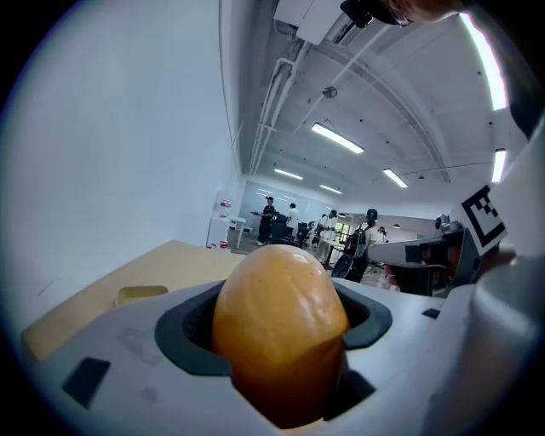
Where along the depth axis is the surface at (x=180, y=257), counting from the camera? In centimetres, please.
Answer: 62.1 centimetres
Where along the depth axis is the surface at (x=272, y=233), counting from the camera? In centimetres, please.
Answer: 232.9 centimetres
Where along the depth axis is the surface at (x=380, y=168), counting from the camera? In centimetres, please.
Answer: 337.8 centimetres
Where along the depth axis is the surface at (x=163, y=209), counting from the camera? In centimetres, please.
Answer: 62.8 centimetres
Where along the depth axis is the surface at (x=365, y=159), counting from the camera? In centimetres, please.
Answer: 332.5 centimetres
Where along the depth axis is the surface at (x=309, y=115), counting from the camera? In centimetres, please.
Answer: 241.5 centimetres
